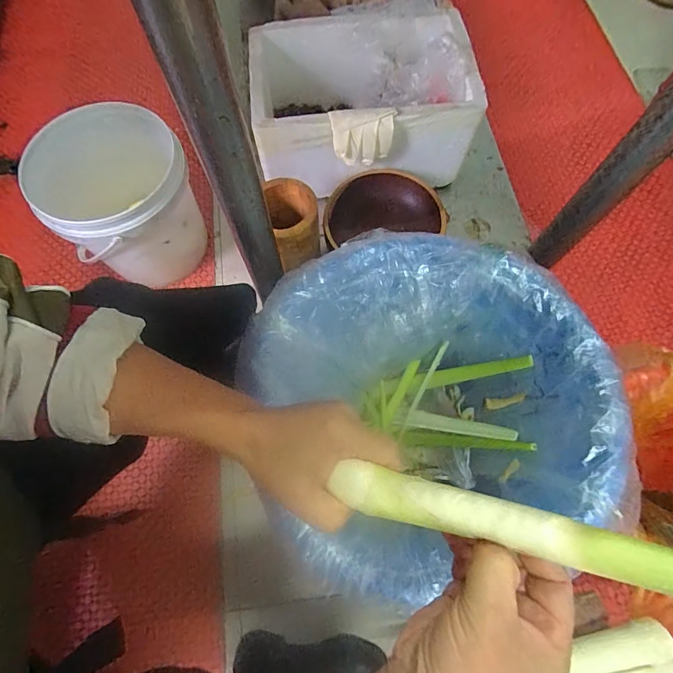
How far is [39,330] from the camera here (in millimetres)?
248

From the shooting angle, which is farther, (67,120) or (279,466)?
(67,120)

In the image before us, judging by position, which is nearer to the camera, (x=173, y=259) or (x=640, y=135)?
(x=640, y=135)

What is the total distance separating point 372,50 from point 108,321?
1.927 ft

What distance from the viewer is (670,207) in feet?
2.971

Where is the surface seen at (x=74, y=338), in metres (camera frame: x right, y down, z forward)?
(-0.179, 0.001, 0.263)

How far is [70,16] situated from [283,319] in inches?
59.91

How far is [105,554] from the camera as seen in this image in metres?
0.663

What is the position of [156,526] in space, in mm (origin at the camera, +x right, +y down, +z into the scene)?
(-319, 336, 685)

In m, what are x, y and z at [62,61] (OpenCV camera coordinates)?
(-0.846, -0.847, 1.183)

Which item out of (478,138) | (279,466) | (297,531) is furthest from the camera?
(478,138)

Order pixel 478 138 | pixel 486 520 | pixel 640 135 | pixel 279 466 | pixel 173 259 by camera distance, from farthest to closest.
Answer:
pixel 173 259 → pixel 478 138 → pixel 640 135 → pixel 279 466 → pixel 486 520

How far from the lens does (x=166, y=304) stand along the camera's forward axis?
1.487ft

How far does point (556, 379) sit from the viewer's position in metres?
0.455

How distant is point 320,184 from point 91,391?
0.518 m

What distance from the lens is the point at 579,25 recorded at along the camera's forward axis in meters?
1.036

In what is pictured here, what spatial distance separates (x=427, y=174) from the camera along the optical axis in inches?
25.57

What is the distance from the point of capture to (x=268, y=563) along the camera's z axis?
0.663 m

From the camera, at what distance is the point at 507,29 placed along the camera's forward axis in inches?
41.98

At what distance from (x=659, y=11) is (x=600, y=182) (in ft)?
3.528

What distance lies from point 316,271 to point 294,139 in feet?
0.800

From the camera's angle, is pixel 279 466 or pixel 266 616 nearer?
pixel 279 466

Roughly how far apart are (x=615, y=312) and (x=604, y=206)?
16.37 inches
